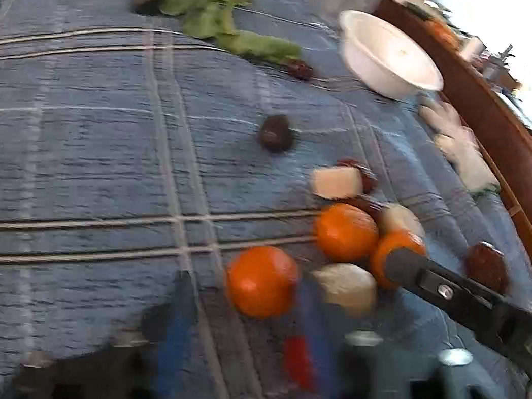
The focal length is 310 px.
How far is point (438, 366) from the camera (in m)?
0.06
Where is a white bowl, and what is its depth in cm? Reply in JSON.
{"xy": [395, 76], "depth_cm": 29.6}
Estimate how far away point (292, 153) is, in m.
0.20
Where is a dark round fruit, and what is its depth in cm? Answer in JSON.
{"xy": [277, 136], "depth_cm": 18.9}
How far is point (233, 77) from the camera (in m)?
0.22
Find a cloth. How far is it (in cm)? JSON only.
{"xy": [71, 152], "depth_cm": 13.9}
